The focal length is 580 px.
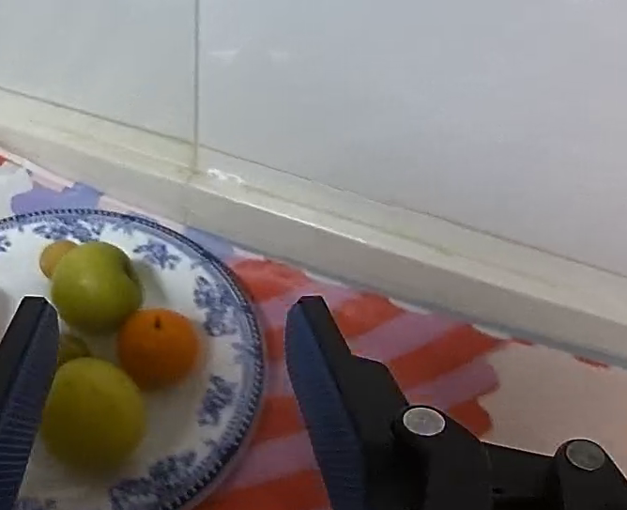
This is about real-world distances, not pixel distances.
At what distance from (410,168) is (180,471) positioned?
18.7 centimetres

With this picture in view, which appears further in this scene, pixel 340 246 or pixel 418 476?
pixel 340 246

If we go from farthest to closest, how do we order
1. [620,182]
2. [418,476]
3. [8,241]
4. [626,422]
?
1. [8,241]
2. [626,422]
3. [620,182]
4. [418,476]

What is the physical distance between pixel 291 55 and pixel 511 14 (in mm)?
112

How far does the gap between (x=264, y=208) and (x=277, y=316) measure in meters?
0.06

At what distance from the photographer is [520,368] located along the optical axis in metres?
0.32

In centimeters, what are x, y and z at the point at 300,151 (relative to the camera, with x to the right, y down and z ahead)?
(-0.7, -5.6, 31.5)

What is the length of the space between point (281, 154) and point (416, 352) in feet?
0.44

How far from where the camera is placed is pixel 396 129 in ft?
0.95

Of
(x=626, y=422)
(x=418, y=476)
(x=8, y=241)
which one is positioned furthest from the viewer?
(x=8, y=241)

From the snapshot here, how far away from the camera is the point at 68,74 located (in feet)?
1.08

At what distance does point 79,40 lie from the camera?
1.012ft

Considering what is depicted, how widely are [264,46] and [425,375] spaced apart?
0.642 feet

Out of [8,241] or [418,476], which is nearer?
[418,476]

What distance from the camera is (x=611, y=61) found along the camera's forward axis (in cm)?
22.9

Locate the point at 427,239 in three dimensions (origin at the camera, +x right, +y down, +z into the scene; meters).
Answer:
(0.064, -0.007, 0.323)

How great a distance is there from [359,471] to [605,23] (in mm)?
224

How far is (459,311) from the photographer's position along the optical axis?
0.33 m

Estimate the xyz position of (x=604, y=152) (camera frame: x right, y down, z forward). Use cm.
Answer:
(14.7, -4.3, 25.9)

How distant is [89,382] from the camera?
0.23 m

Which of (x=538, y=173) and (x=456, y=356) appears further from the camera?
(x=456, y=356)

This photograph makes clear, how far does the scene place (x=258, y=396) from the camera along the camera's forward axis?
0.28 metres

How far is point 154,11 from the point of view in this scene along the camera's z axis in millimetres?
282
